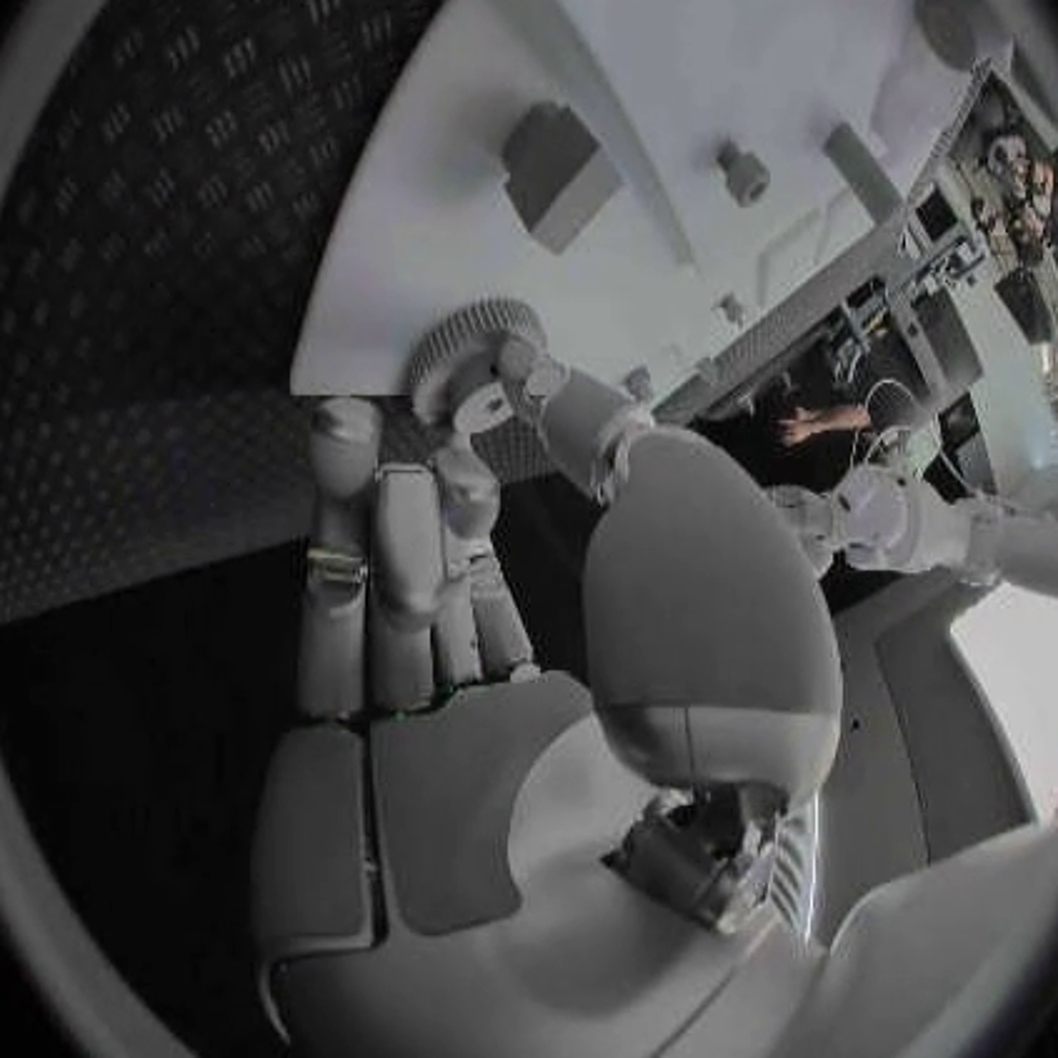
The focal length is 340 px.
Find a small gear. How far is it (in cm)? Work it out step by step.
Position in the image: (451, 358)
Edge pixels: (412, 399), (527, 306)
Apparent size = √((527 - 412)² + (399 - 306)²) = 148 px
Actual size ≈ 5.2 cm
Depth = focal length × actual size / apparent size = 340 × 5.2 / 148 = 11.9 cm
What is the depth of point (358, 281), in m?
0.079
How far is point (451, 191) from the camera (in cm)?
7.0
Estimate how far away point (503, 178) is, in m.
0.074
